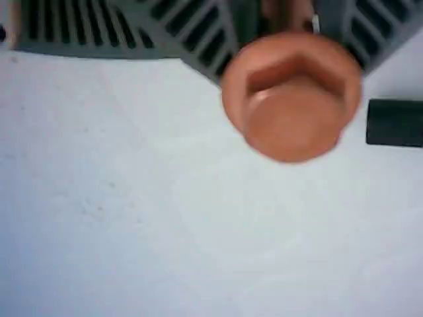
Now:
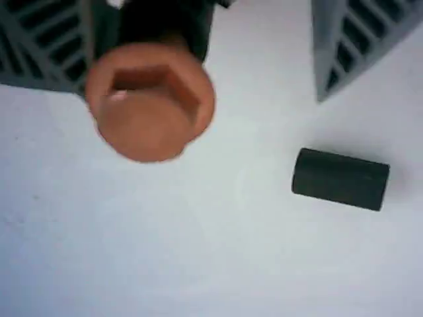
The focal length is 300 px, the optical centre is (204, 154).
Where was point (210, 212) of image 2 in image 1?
[191, 222]
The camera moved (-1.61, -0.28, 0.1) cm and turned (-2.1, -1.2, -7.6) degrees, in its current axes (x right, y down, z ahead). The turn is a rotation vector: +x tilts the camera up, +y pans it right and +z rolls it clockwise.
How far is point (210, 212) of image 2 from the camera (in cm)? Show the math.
Match in image 1: (191, 222)
Lens distortion: small
Corrected for the turn = (191, 222) rotated by (2.1, 1.2, 7.6) degrees = (189, 209)
Shift in x = 189 - 210 = -21 px
Pixels from centre = 189 - 204 = -15 px
Depth = (focal length · move right - pixels from centre · move ahead) / shift = (300 · (-1.61) - (-15) · 0.1) / (-21) = (-483 - (-1.5)) / (-21) = -481.5 / (-21) = 22.9 cm
